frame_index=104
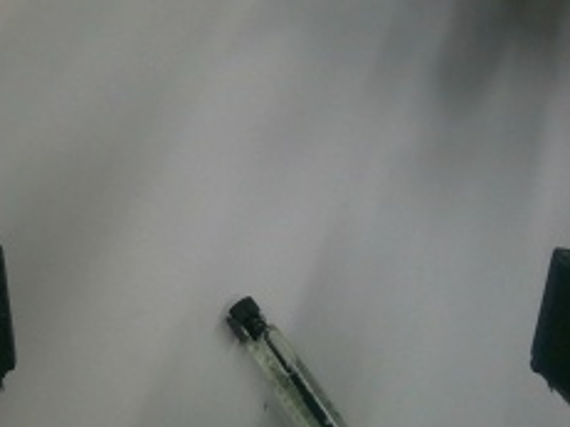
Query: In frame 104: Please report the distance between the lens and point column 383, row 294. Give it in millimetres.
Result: Its depth is about 173 mm.
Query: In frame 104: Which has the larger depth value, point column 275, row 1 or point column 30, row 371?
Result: Farther: point column 275, row 1
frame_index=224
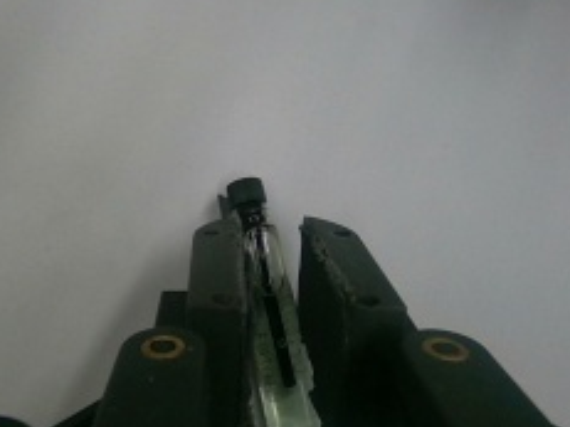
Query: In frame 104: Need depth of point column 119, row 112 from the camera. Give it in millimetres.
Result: About 194 mm from the camera.
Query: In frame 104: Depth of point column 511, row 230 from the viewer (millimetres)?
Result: Roughly 195 mm from the viewpoint.
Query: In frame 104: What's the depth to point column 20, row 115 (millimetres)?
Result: It's roughly 187 mm from the lens.
